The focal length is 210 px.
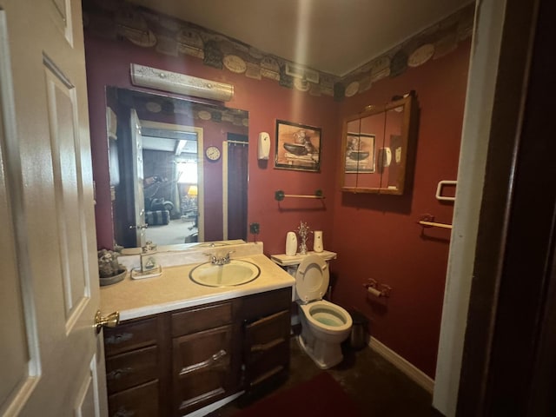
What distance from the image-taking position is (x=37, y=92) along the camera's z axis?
411mm

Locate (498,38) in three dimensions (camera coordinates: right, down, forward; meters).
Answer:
(0.37, -0.28, 0.36)

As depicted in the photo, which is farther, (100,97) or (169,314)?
(100,97)

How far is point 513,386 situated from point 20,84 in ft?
3.07

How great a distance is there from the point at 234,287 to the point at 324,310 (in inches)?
39.6

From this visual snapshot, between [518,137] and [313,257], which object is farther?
[313,257]

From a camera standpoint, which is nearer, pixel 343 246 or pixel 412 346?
pixel 412 346

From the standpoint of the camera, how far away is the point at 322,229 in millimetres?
2252

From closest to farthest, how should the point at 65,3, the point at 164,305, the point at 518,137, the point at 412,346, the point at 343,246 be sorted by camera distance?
1. the point at 518,137
2. the point at 65,3
3. the point at 164,305
4. the point at 412,346
5. the point at 343,246

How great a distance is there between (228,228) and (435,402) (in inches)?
61.6

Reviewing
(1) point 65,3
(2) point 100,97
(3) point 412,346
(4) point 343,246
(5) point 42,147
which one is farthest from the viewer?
(4) point 343,246

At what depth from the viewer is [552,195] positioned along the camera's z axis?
30 centimetres

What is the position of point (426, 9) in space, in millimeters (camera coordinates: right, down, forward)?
(924, -1238, 1337)

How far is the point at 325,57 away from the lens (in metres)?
1.82

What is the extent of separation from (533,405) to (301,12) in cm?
187

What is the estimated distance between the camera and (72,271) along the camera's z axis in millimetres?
563

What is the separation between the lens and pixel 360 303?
6.65 feet

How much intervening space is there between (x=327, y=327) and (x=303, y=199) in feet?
3.66

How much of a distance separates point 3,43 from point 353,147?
6.51ft

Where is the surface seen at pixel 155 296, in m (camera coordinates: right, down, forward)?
(-0.66, 0.48, 1.16)

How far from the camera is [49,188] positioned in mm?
447

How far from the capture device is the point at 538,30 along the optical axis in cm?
30

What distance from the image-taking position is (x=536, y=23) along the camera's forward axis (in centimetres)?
30
